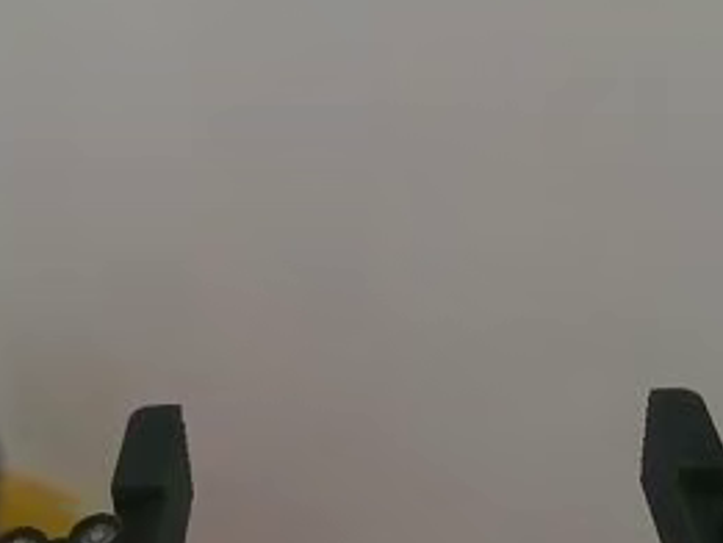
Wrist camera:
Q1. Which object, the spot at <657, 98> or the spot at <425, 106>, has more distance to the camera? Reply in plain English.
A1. Of the spot at <657, 98> and the spot at <425, 106>, the one sitting further away is the spot at <425, 106>.

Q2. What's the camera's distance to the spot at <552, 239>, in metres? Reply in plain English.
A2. The depth of the spot at <552, 239> is 0.364 meters.

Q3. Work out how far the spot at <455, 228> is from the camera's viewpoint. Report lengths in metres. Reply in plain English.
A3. The picture puts the spot at <455, 228> at a depth of 0.388 meters.

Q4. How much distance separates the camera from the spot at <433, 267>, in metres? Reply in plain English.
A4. The depth of the spot at <433, 267> is 0.400 meters.

